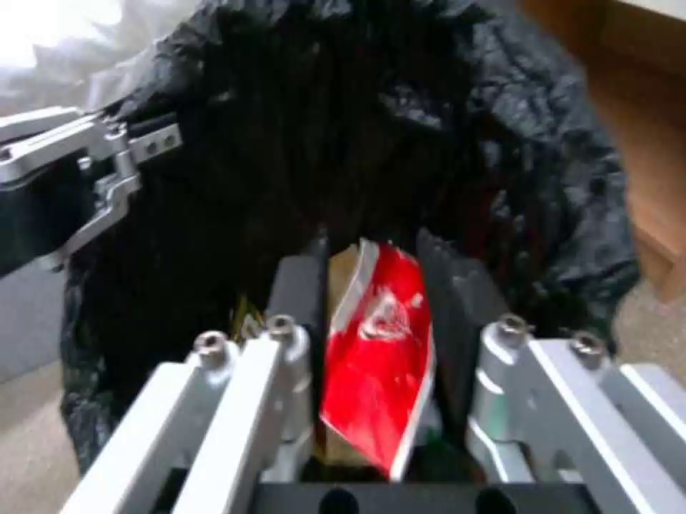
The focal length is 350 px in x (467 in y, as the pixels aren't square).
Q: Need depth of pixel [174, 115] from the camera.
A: Around 0.223 m
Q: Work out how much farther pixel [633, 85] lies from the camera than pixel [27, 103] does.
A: Around 0.225 m
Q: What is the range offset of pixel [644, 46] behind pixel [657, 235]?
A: Around 0.172 m
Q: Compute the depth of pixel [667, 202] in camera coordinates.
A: Around 0.506 m
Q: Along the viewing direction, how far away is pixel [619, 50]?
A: Around 0.694 m
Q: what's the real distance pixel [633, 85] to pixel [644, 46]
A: Around 0.076 m
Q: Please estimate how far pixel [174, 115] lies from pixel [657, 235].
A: Around 0.613 m
